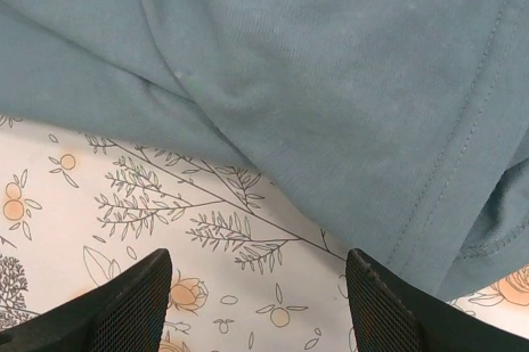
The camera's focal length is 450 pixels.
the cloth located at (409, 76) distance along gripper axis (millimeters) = 57
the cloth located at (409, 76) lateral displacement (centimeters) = right 5.5
